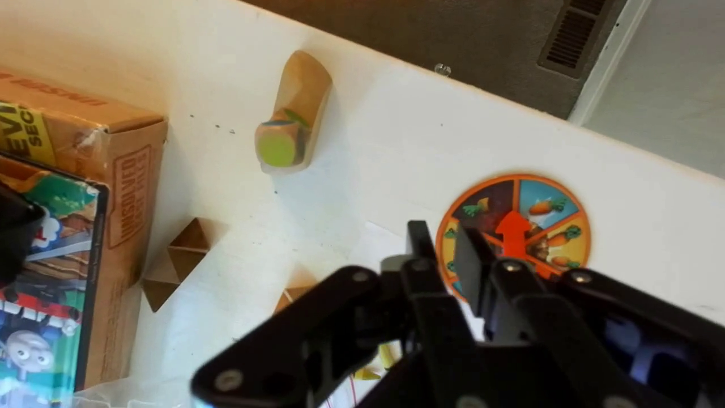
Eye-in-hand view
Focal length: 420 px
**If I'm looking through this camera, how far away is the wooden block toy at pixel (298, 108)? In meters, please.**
approx. 0.219 m

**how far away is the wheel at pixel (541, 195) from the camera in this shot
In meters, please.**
approx. 0.251 m

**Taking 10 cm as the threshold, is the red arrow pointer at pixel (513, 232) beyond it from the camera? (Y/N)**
Y

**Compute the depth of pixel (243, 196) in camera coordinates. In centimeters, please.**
approx. 26.5 cm

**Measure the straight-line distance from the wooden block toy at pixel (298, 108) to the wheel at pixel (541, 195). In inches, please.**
approx. 6.0 in

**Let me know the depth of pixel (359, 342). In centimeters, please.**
approx. 12.1 cm

